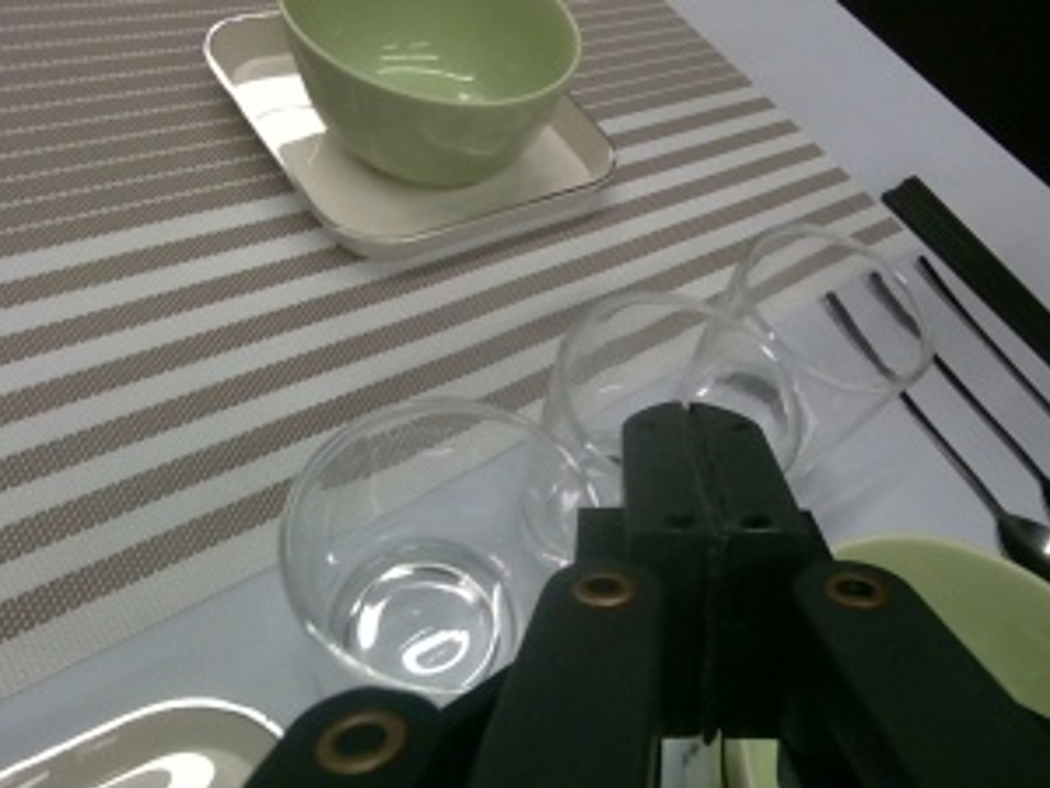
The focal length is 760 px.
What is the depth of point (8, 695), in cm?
19.9
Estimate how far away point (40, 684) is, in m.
0.202
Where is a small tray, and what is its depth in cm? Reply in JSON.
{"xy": [386, 218], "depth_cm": 32.4}
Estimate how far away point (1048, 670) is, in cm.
21.7
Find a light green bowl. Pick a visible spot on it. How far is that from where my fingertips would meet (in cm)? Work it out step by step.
Where the fingertips would meet: pixel (682, 464), depth ≈ 11.2 cm
Light green bowl: pixel (435, 75), depth ≈ 36.6 cm
Ahead = object depth − fingertip depth = 36.6 − 11.2 = 25.4 cm
Right of the fingertips ≈ -9.5 cm
Down from the fingertips ≈ -17.3 cm
Straight-line distance = √(ahead² + right² + down²) = √(25.4² + (-9.5)² + (-17.3)²) = 32.2 cm
